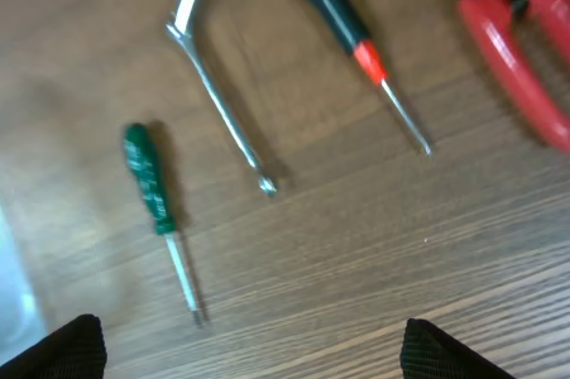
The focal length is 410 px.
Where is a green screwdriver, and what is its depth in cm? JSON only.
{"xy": [139, 149], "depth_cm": 25.2}
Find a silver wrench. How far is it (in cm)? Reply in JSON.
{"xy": [178, 28], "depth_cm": 25.2}
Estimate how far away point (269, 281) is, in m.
0.256
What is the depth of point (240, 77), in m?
0.258
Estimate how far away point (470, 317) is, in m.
0.233
